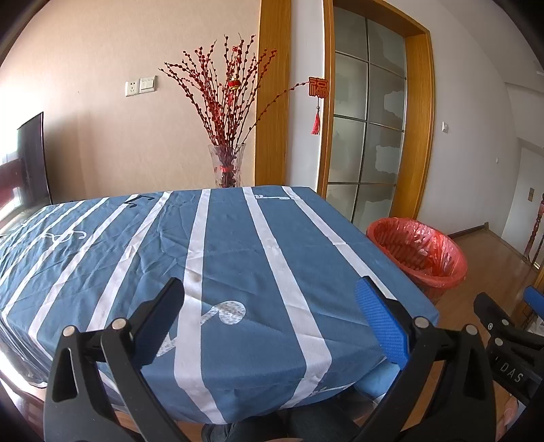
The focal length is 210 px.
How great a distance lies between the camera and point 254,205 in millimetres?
544

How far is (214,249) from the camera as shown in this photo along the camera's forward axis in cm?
35.1

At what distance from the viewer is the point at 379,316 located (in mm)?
82

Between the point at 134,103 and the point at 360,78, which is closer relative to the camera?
the point at 134,103

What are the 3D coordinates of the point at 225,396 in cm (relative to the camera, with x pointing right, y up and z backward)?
(-4.8, -18.7, -16.2)

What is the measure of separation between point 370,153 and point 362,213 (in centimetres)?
53.0

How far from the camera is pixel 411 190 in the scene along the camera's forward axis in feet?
4.78

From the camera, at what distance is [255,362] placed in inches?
6.77

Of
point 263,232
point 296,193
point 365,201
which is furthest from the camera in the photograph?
point 365,201

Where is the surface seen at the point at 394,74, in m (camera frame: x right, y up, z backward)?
(1.038, 1.235, -1.183)

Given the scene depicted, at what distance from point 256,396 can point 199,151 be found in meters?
1.01

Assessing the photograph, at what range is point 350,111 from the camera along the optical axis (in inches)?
50.65

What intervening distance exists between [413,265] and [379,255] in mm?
303

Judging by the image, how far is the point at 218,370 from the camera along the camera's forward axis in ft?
0.53

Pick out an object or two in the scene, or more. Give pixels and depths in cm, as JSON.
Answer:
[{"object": "bench", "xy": [238, 245], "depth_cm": 36.7}]

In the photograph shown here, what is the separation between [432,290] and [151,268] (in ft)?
1.67

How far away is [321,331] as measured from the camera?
0.682ft

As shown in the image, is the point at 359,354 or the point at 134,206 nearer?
the point at 359,354
